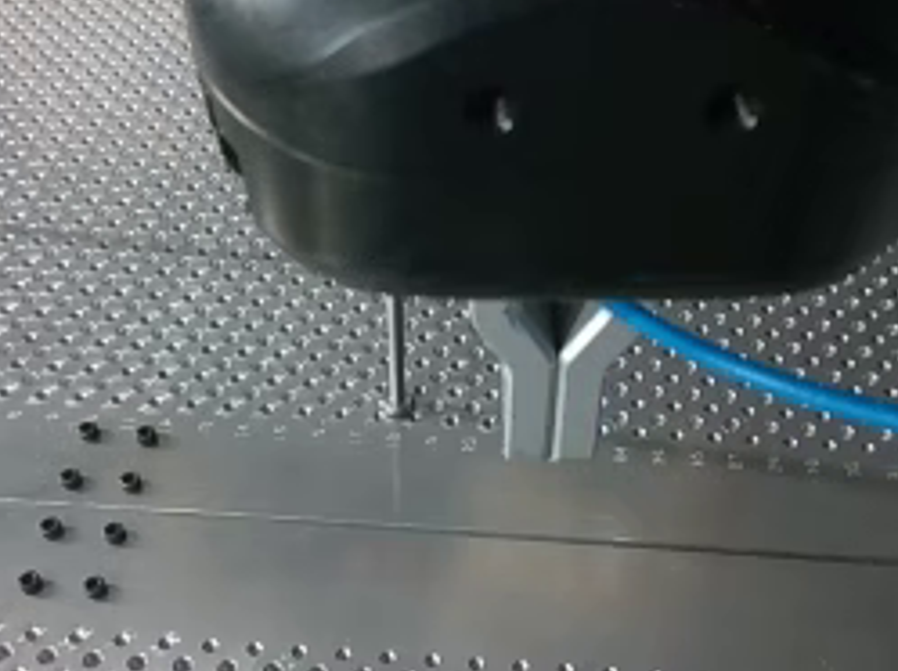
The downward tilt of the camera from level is 46 degrees.
